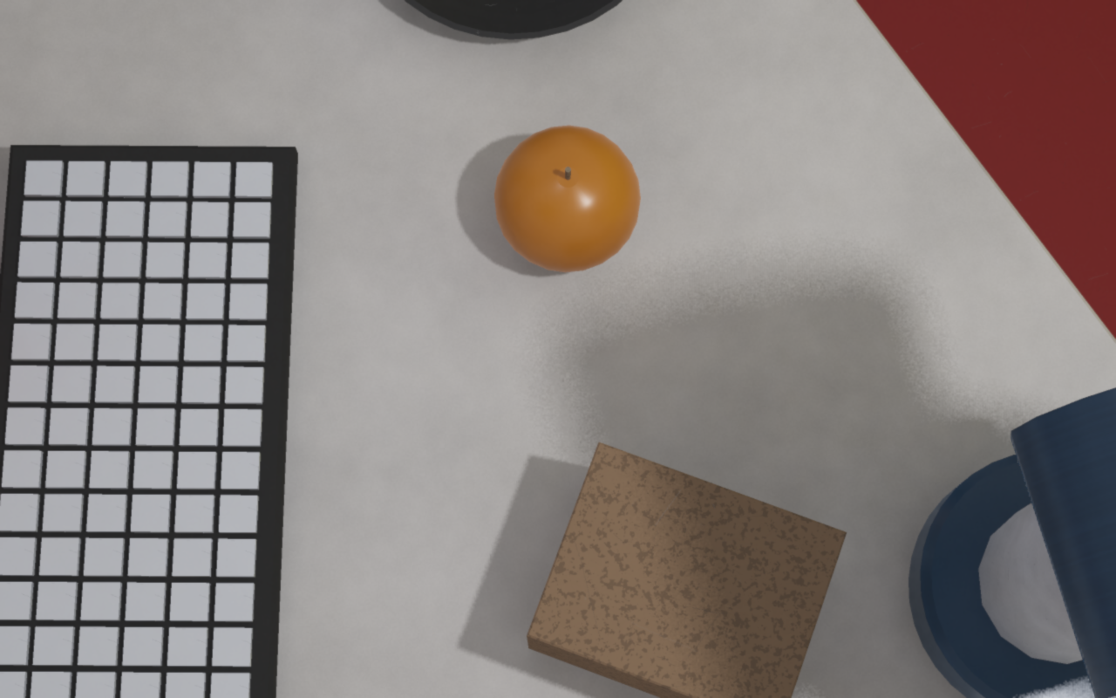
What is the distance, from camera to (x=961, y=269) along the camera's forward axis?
856 mm

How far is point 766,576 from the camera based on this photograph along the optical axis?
29.89 inches

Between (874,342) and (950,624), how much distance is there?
13.6 cm

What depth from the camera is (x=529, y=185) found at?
806 mm

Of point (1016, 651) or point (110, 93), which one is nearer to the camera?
point (1016, 651)

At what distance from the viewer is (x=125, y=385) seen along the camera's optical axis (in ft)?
2.708

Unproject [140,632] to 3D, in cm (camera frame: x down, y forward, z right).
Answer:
(12.1, 80.0, -17.8)

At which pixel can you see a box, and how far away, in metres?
(683, 585), 0.758 metres

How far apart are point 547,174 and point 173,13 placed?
0.692 feet

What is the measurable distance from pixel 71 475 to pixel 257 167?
0.160 meters

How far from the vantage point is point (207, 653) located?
2.628ft

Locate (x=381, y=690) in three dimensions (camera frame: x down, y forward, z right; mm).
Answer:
(147, 811, -76)

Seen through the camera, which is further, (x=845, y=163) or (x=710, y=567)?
(x=845, y=163)

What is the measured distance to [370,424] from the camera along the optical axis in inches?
33.02

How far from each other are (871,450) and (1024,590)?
13.3cm

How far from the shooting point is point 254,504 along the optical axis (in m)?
0.813

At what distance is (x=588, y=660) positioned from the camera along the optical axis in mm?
756

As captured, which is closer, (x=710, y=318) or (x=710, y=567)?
(x=710, y=567)
